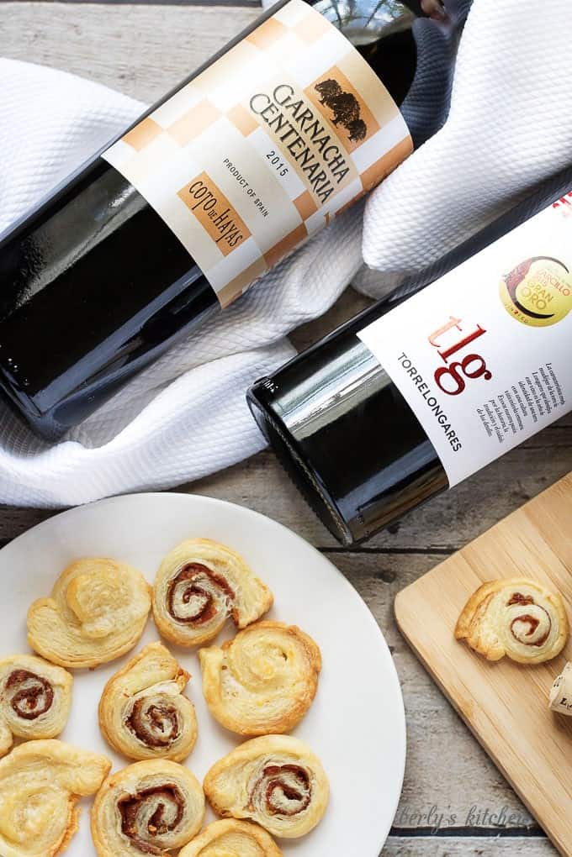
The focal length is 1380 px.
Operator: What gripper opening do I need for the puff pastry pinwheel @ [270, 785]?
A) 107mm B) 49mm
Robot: B
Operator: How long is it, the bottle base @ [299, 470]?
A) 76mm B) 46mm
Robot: A
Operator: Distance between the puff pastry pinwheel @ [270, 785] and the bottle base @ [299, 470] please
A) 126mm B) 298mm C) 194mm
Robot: A
